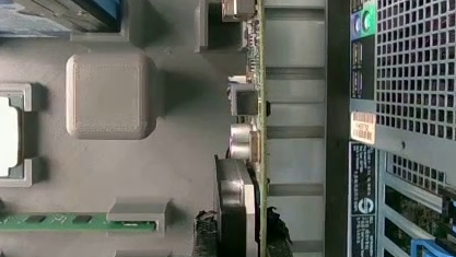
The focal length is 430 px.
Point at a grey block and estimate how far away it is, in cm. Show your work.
Location: (112, 84)
Edges: (111, 50), (111, 139)
Size in pixels = 139 - 50 = 89 px
Real size ≈ 3.0 cm
Depth = focal length · real size / size in pixels = 430 · 3.0 / 89 = 14.5 cm
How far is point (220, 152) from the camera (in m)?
0.289
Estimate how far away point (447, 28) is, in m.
0.168
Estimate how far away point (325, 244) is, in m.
0.285
